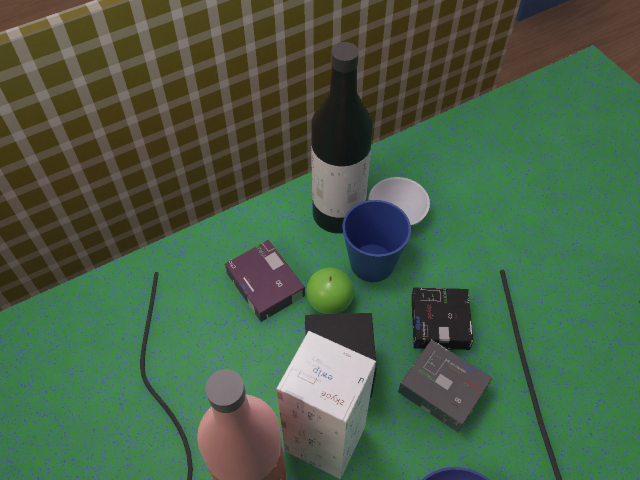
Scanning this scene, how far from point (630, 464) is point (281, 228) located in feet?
1.754

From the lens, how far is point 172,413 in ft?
2.753

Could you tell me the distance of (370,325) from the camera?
0.809 m

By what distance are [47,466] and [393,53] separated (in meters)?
0.877

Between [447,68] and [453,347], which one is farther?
[447,68]

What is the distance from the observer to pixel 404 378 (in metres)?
0.837

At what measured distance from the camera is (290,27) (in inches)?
42.57

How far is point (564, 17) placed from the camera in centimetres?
240.4

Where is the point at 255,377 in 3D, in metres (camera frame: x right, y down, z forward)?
(-0.081, 0.172, 0.870)

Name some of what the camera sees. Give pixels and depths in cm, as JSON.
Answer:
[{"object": "bowl", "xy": [403, 197], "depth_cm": 101.4}]

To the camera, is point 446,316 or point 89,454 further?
point 446,316

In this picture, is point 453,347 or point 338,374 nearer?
point 338,374

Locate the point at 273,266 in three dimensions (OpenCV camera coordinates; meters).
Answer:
(-0.062, 0.035, 0.929)

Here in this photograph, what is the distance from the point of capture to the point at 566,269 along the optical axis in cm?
95.7

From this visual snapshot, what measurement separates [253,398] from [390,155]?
0.536 metres

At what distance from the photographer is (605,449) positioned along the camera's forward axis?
821 mm

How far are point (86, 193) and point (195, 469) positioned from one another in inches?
20.46

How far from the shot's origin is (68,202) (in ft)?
3.662
